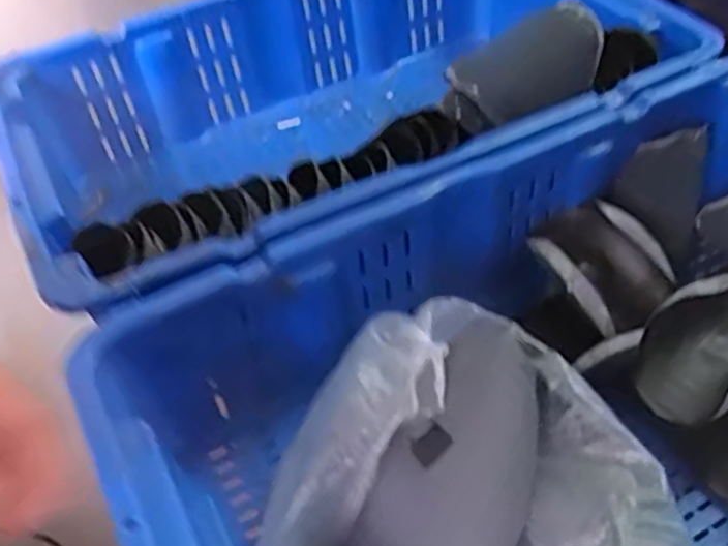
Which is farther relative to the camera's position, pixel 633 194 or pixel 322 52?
pixel 322 52

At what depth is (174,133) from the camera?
0.973m

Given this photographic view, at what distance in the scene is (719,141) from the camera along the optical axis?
75.5cm

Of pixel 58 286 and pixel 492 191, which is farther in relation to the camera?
pixel 492 191

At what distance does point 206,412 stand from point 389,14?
0.653m

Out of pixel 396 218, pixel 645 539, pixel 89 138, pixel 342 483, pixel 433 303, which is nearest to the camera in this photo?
pixel 645 539

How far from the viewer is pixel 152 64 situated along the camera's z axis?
92.9 centimetres

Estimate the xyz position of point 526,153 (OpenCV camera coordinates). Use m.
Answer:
(0.141, -0.103, 0.643)

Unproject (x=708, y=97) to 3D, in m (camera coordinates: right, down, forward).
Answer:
(0.343, -0.174, 0.737)

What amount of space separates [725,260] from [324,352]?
0.415 m

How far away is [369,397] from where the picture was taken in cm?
49.8

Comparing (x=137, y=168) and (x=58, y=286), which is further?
(x=137, y=168)

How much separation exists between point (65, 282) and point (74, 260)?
0.021 meters

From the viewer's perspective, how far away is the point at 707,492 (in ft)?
1.916

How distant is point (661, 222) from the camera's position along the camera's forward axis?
2.438 ft

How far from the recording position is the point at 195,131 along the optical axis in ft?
3.225

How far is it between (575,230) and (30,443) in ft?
1.616

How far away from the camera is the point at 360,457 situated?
477 mm

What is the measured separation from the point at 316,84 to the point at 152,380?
54.5 cm

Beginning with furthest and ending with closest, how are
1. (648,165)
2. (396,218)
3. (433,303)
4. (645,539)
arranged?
1. (648,165)
2. (396,218)
3. (433,303)
4. (645,539)

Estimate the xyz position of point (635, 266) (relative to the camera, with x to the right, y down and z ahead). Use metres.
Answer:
(0.244, -0.006, 0.665)

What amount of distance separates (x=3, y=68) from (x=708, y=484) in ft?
2.591

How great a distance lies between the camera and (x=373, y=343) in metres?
0.535
